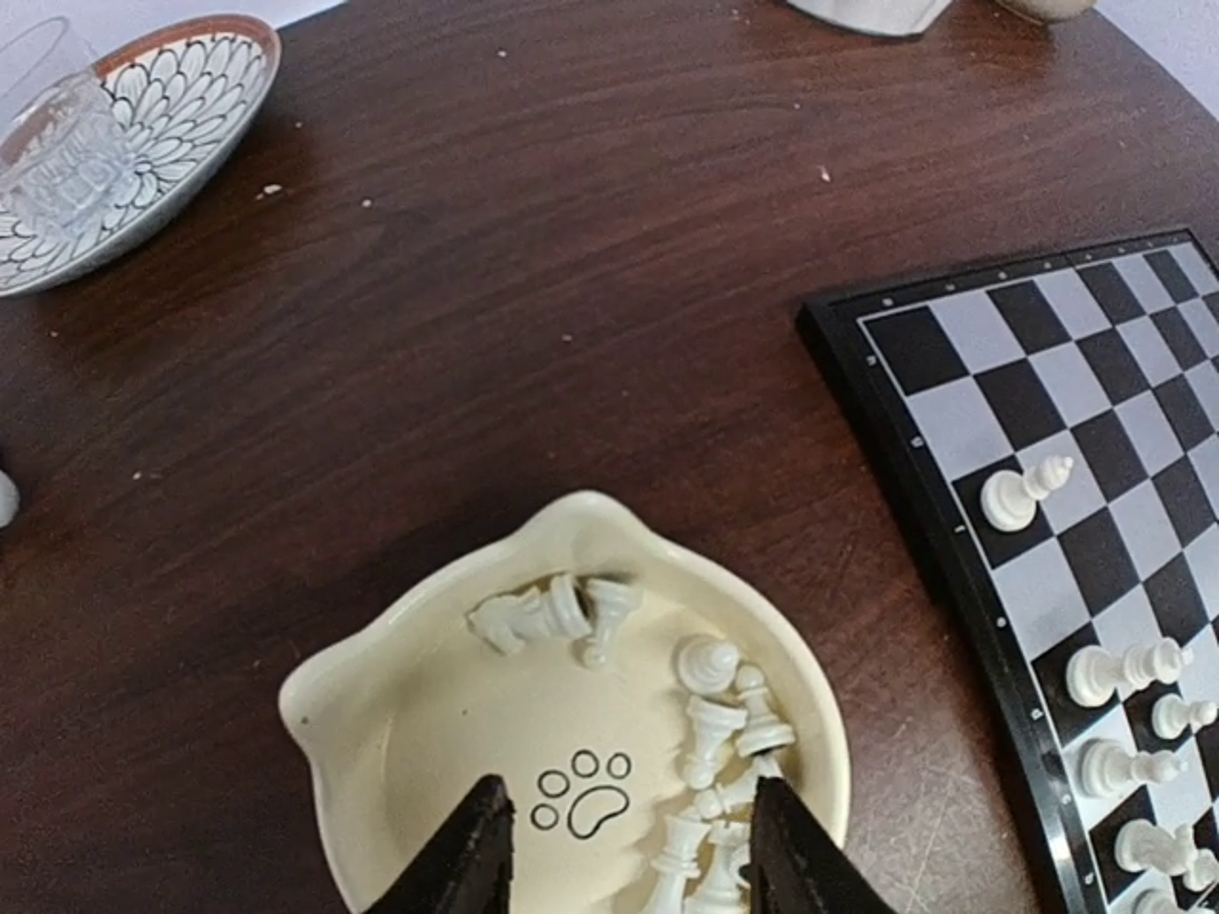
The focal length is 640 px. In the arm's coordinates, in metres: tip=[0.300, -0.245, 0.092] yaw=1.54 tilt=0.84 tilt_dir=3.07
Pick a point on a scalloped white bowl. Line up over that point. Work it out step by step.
Scalloped white bowl: pixel (404, 713)
Spot straight below the gripper: (620, 781)
Gap right in the picture ≈ -0.059 m
Gap up in the picture ≈ 0.015 m
Picture right, in the arm's axes = (cos(yaw), sin(yaw)) = (cos(1.54), sin(1.54)) = (0.031, 1.000)
Picture up, in the arm's axes = (-sin(yaw), cos(yaw)) = (-1.000, 0.031)
Move = gap right · picture right + gap up · picture up = -0.059 · (0.031, 1.000) + 0.015 · (-1.000, 0.031) = (-0.017, -0.059) m
Target = tip + move = (0.300, -0.245) + (-0.017, -0.059) = (0.283, -0.304) m
Length of the move = √((-0.017)² + (-0.059)²) = 0.061 m
Lined up before moving (within 0.02 m)? 0.061 ≥ 0.02, so no
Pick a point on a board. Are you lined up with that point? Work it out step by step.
Board: pixel (1080, 353)
Spot straight below the gripper: (620, 781)
Gap right in the picture ≈ 0.184 m
Gap up in the picture ≈ 0.142 m
Picture right, in the arm's axes = (cos(yaw), sin(yaw)) = (cos(1.54), sin(1.54)) = (0.031, 1.000)
Picture up, in the arm's axes = (-sin(yaw), cos(yaw)) = (-1.000, 0.031)
Move = gap right · picture right + gap up · picture up = 0.184 · (0.031, 1.000) + 0.142 · (-1.000, 0.031) = (-0.136, 0.188) m
Target = tip + move = (0.300, -0.245) + (-0.136, 0.188) = (0.164, -0.057) m
Length of the move = √((-0.136)² + 0.188²) = 0.232 m
Lined up (within 0.02 m)? 0.232 ≥ 0.02, so no
